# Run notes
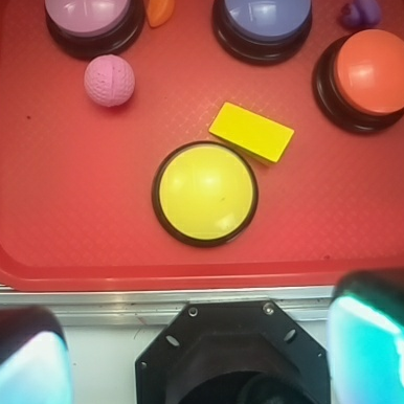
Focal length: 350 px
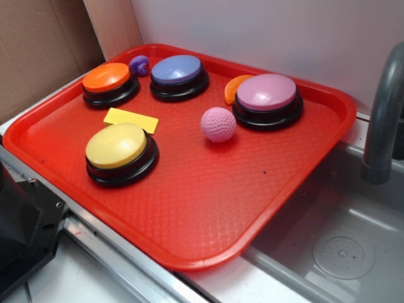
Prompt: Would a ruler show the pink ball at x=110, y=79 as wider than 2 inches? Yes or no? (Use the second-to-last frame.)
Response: no

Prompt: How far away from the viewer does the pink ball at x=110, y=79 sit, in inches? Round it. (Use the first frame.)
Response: 11 inches

